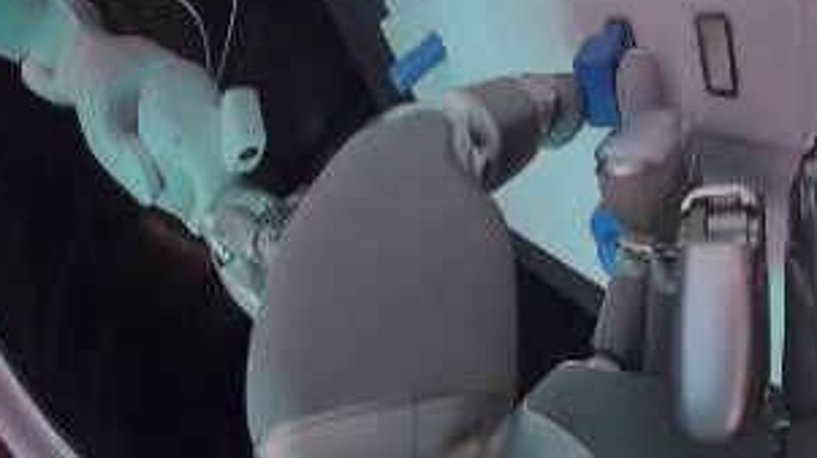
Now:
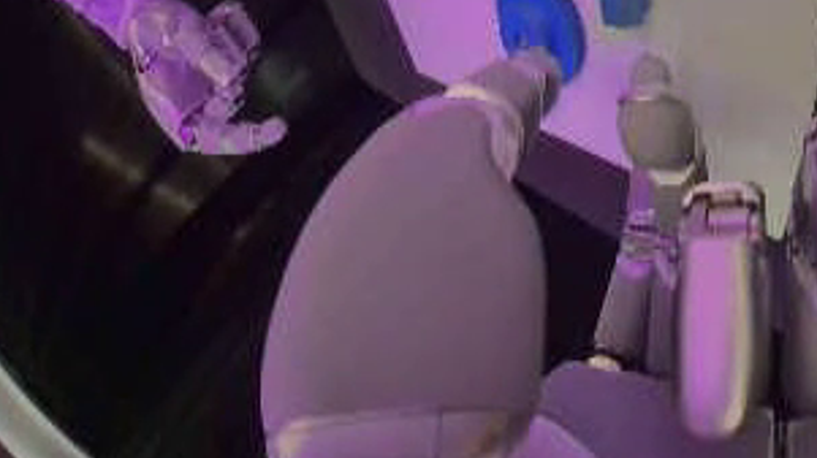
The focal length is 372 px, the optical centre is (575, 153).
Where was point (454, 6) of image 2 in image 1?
[539, 197]
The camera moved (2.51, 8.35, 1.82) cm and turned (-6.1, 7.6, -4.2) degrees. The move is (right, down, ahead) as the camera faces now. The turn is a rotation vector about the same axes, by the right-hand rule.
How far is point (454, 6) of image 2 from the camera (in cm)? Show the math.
In image 1: (539, 197)
Lens distortion: too large to triangulate
Depth by eye ~ 26.8 cm
